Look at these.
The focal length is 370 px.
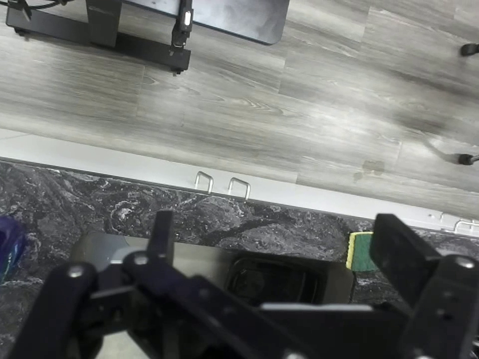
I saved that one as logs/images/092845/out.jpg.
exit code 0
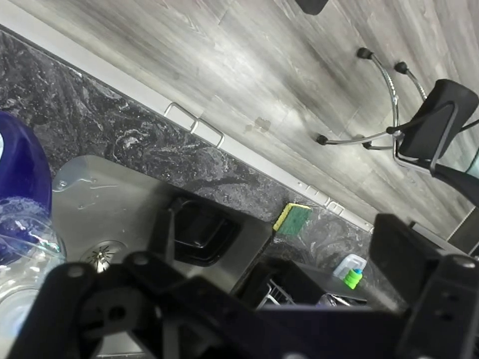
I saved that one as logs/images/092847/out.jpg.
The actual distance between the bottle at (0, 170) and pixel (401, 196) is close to 3.889 meters.
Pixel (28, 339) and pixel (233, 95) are 1.745 meters apart.
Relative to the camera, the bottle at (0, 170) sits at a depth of 0.277 meters.
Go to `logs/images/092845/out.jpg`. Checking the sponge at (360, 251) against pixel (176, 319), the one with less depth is pixel (176, 319).
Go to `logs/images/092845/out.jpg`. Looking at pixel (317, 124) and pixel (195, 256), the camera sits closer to pixel (195, 256).
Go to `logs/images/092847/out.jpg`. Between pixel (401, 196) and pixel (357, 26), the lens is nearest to pixel (357, 26).
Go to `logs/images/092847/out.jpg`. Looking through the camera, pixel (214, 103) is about 1.726 meters away.
